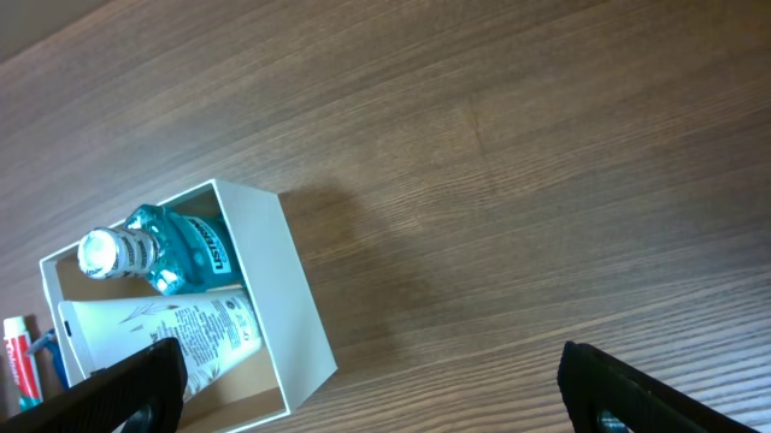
- how far forward must the claw go to be level with the box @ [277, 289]
[mm]
- 196 millimetres
- Relative to the gripper, how far over to the left or right is the box, in mm?
- 88 millimetres to the left
